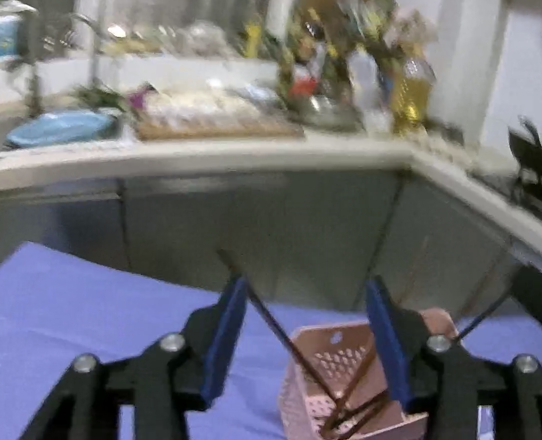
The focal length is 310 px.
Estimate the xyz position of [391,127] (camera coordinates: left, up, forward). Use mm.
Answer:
(-400, 311, 948)

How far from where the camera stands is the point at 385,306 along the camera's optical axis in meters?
0.094

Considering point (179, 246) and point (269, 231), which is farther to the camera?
point (269, 231)

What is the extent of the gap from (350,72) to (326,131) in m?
0.319

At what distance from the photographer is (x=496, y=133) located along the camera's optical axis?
3.206 ft

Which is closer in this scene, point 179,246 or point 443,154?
point 179,246

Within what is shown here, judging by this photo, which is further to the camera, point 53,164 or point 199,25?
point 199,25

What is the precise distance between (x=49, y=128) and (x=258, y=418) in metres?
0.739

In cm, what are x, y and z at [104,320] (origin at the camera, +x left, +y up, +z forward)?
(21.0, -12.5, 33.1)

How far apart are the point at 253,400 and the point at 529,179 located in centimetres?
95.8

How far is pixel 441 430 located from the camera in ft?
0.149

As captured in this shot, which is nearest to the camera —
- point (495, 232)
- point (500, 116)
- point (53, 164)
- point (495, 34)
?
point (53, 164)

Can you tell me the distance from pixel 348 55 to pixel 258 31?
342 millimetres

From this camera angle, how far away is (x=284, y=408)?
233 mm

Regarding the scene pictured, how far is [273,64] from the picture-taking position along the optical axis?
1.055 meters

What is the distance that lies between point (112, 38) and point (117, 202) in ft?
2.328

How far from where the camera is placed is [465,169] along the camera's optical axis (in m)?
0.760

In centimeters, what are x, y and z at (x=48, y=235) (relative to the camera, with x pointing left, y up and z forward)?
(46.0, -3.5, 51.4)

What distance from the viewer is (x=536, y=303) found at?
94 millimetres

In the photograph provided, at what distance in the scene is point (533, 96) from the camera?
78.9cm

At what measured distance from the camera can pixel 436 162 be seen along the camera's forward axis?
781mm

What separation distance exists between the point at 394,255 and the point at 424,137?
41.4cm

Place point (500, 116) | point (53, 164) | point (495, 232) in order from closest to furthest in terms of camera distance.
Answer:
1. point (53, 164)
2. point (495, 232)
3. point (500, 116)
